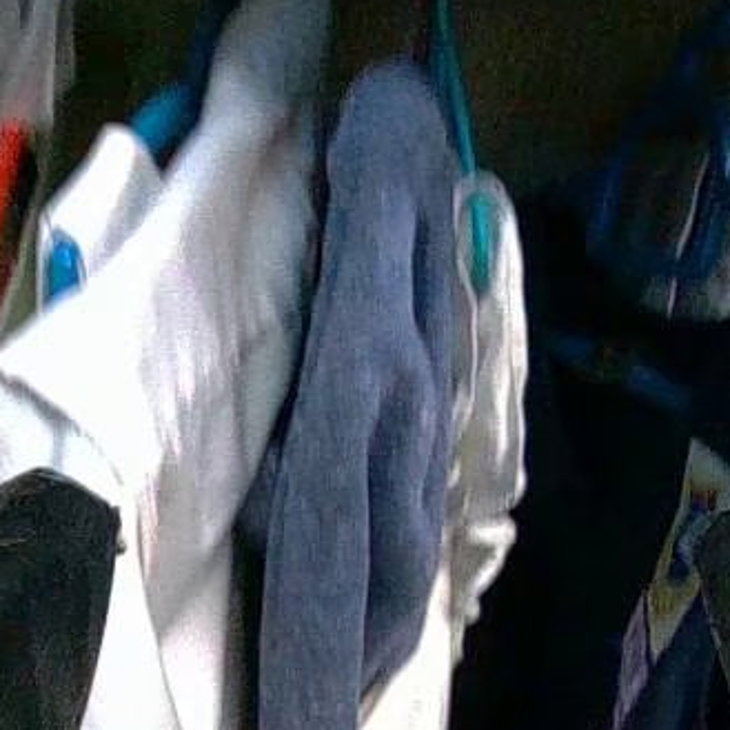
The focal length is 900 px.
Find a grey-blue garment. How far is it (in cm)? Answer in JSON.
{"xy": [351, 467], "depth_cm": 19.3}
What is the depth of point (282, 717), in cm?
22.7
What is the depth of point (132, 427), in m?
0.160
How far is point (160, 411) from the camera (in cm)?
17.3
